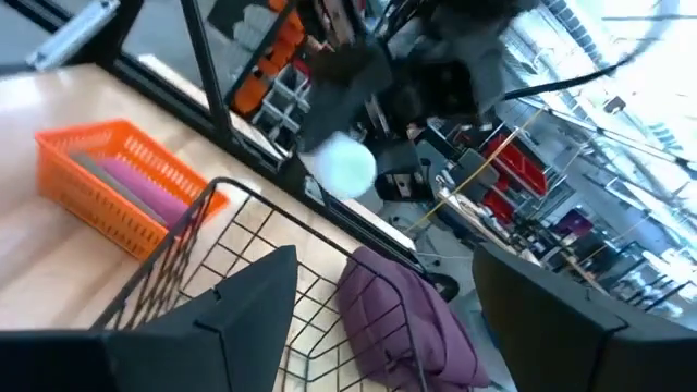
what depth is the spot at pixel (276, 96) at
About 93.4 in

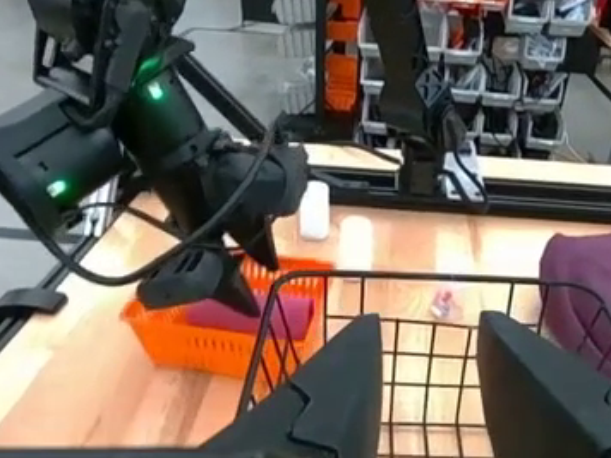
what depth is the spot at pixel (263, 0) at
About 178.1 in

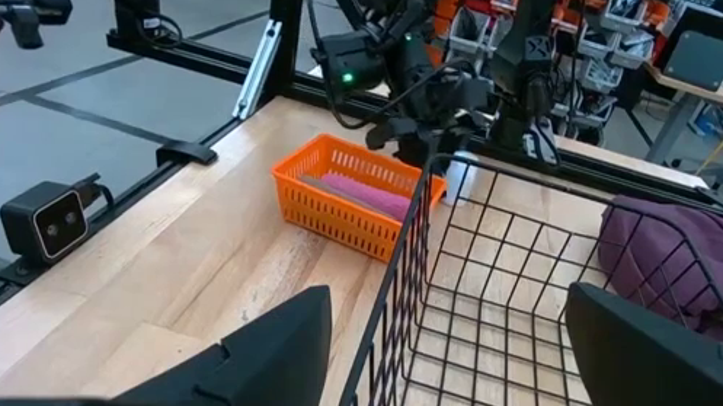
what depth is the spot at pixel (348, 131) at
About 26.9 in

